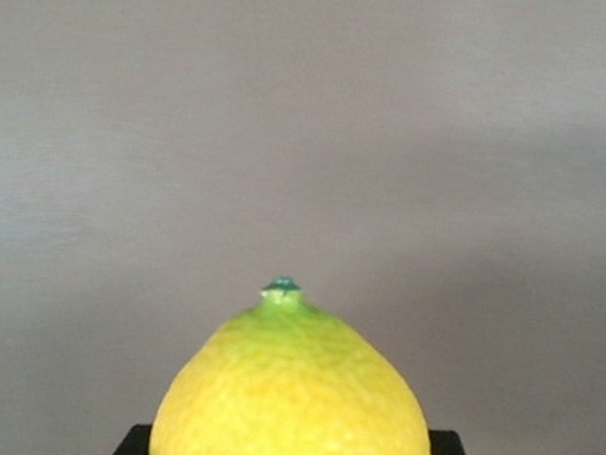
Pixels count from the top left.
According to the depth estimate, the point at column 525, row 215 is 11.5 inches from the camera.
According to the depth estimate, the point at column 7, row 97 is 11.3 inches from the camera.
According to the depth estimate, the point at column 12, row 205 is 11.4 inches from the camera.
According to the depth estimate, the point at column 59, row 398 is 11.6 inches from the camera.
